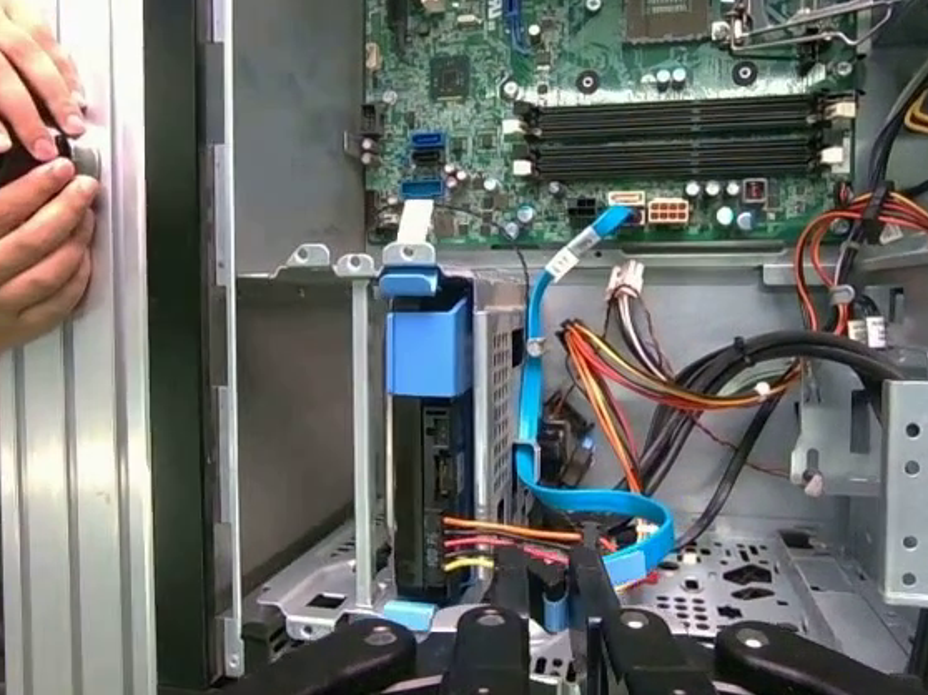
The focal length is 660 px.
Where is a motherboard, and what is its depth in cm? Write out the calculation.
Position in the image: (561, 70)
Edges: (366, 80), (857, 80)
Span in the image = 857 − 366 = 491 px
Actual span ≈ 24.3 cm
Depth = focal length × actual span ÷ span in the image = 660 × 24.3 ÷ 491 = 32.7 cm
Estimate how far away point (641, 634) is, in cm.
10.5
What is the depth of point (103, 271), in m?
0.413
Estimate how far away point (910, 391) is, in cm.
17.2
